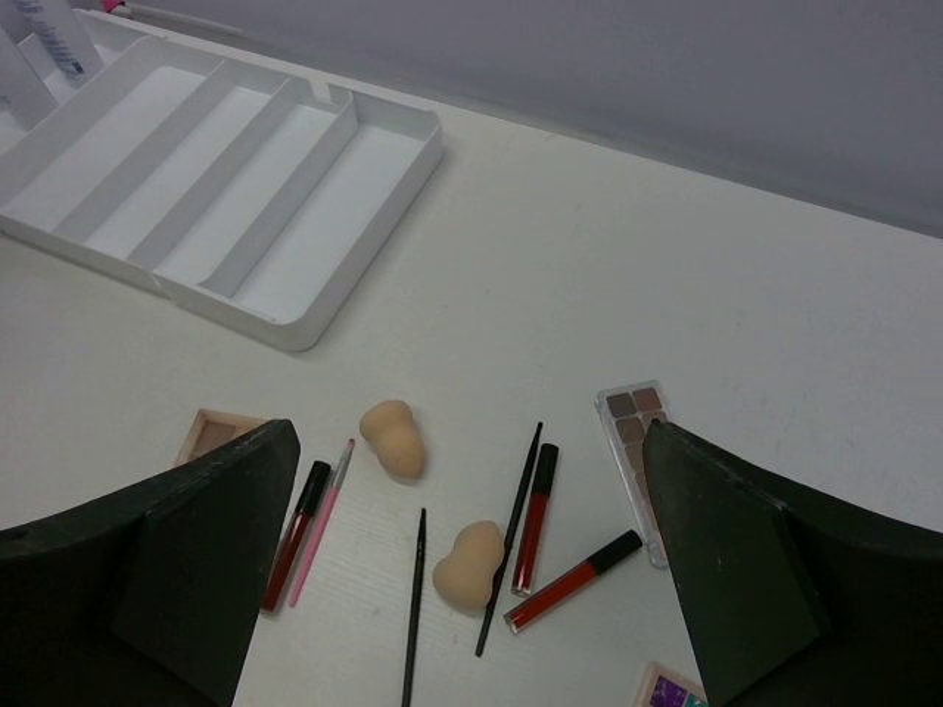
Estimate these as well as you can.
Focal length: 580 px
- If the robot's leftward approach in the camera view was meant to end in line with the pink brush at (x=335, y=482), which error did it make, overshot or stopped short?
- stopped short
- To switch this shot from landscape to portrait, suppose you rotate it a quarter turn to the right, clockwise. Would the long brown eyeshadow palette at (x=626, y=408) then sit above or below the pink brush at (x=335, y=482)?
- below
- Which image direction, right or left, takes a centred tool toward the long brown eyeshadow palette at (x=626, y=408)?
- right
